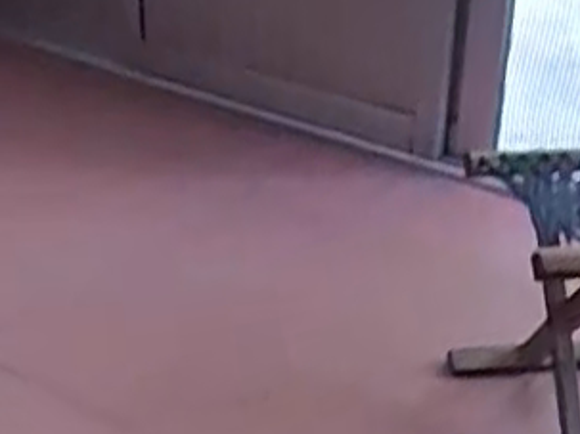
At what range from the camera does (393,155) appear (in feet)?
5.907

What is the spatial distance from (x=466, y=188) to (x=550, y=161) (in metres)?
0.489

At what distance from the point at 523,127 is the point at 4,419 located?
1.231 m

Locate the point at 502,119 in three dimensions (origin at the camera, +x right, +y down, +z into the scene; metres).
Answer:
(0.396, -0.182, 2.124)

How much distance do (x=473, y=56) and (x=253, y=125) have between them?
494 mm

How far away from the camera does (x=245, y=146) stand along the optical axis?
71.37 inches

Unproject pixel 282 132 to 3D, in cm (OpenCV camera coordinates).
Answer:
(-1.2, -13.3, 181.7)

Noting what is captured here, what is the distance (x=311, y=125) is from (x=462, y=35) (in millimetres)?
397

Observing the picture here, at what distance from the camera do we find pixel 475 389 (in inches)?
52.25

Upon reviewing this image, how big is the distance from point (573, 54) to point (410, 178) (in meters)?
0.672

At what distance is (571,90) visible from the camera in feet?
7.502

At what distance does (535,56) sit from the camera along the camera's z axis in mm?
2156

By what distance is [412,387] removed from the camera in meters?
1.332

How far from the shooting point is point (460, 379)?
134.7cm

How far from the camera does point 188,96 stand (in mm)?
1772

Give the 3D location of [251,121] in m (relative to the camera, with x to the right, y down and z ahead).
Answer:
(-0.060, -0.150, 1.799)

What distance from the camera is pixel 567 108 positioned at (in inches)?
89.92

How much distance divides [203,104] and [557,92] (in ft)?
2.665
